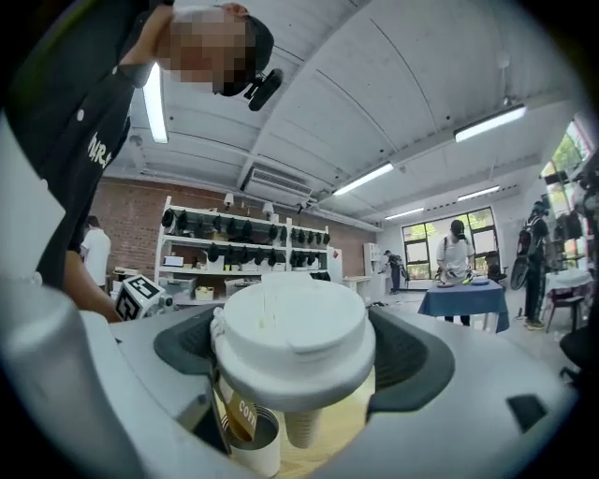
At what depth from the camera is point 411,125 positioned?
1.393 meters

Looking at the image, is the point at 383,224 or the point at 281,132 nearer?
the point at 281,132

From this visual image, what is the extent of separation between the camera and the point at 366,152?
2.071m

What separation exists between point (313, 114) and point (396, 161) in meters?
1.580

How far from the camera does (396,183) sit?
9.285 ft

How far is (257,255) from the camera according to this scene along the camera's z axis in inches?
87.50

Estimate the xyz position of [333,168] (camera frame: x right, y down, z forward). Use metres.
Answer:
(0.682, -1.337, 2.588)

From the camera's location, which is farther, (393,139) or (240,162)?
(240,162)

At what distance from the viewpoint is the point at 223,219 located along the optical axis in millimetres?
2049

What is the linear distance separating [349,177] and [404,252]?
12.957 ft

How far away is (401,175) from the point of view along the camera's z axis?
98.69 inches

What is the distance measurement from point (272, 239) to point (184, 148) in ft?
7.278

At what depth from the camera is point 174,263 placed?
175.4cm

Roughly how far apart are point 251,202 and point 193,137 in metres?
1.679

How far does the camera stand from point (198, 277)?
1.965 m

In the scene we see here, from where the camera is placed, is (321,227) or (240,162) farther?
(321,227)

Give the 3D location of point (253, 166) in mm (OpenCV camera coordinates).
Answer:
(-830, -1296, 2371)
